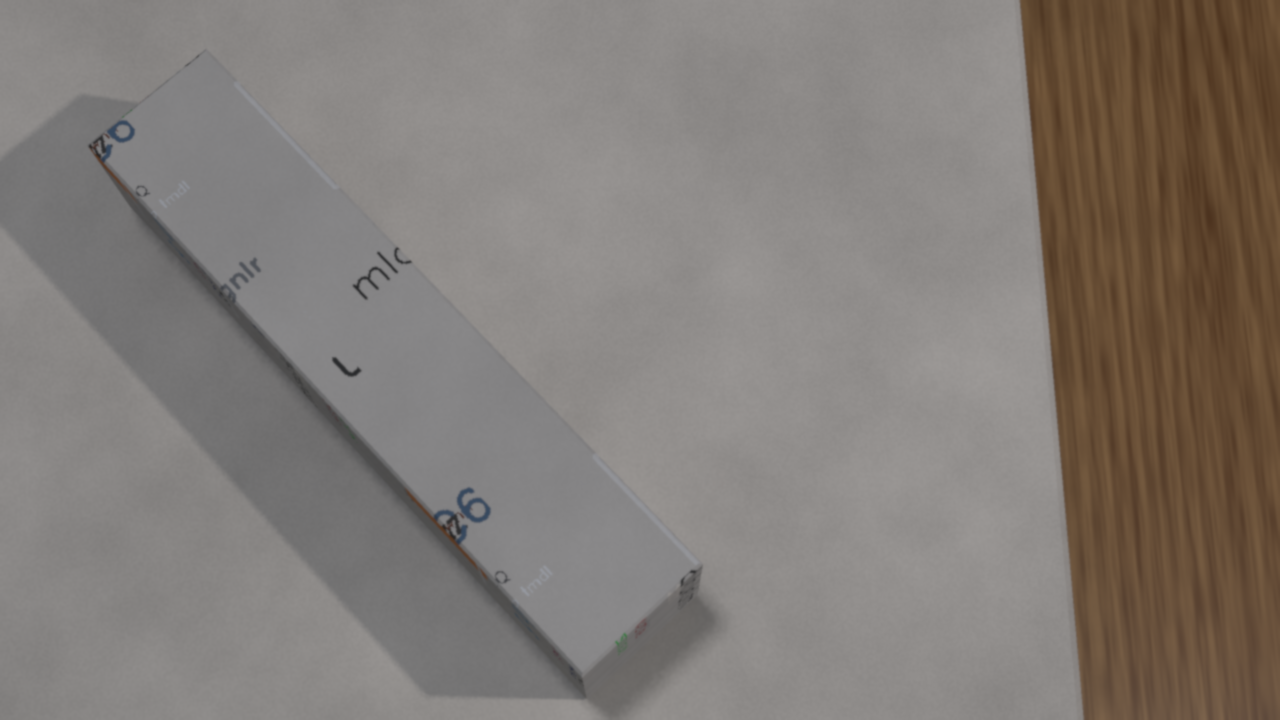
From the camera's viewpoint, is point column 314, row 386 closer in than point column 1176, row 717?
yes

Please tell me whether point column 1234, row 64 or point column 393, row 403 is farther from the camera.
point column 1234, row 64

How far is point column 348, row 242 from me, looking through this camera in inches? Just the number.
19.1

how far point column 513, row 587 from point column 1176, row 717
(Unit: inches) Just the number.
40.6

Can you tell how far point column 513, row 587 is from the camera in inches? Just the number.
18.1

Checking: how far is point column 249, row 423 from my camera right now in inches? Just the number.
20.4

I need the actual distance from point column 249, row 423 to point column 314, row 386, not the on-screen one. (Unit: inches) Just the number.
2.0

